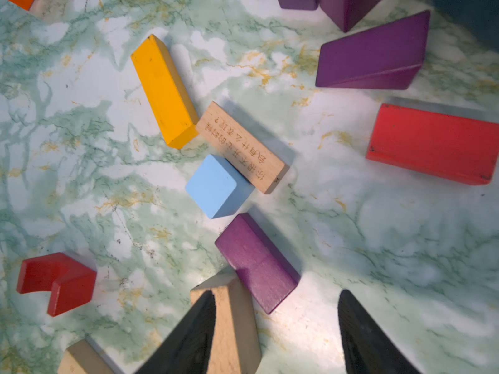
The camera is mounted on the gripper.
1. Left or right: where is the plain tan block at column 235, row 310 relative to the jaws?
Left.
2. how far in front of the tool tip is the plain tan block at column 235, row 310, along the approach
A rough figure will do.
24mm.
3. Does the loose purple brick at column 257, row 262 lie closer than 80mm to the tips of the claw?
Yep.
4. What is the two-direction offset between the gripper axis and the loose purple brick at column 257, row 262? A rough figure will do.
10mm left, then 22mm down.
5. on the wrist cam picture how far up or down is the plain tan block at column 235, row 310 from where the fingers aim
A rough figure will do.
43mm down.
